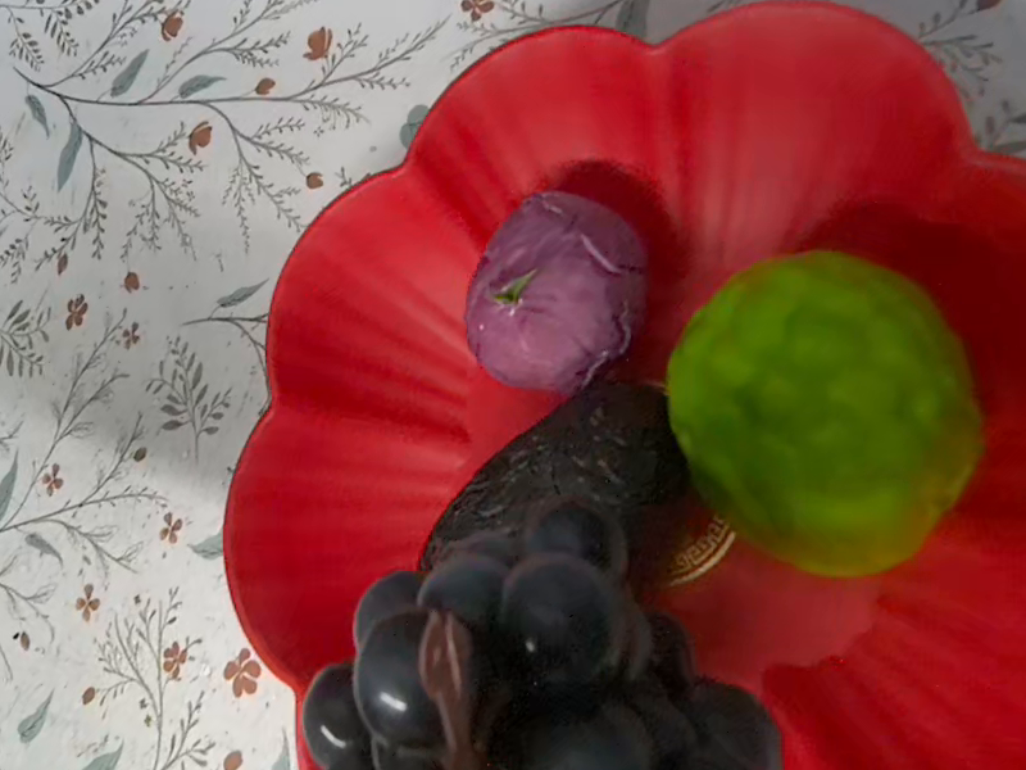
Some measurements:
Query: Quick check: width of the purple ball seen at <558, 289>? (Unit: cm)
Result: 4.8
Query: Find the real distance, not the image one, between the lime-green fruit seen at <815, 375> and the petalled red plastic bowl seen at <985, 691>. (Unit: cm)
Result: 8.5
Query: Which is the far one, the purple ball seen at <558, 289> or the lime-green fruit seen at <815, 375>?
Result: purple ball
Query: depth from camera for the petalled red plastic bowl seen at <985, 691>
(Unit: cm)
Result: 20.1
